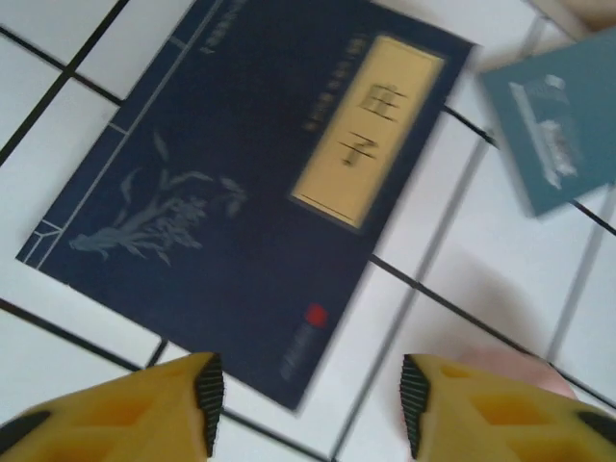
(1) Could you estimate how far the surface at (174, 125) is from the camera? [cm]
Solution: 16.9 centimeters
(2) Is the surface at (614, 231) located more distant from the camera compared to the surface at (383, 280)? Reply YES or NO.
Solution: YES
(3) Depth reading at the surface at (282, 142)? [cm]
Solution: 17.0 centimeters
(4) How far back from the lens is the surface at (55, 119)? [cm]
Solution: 16.8 centimeters
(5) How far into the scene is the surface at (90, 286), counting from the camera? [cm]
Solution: 15.5 centimeters
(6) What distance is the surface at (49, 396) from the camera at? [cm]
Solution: 16.0 centimeters
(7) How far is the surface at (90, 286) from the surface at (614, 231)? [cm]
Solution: 30.4 centimeters
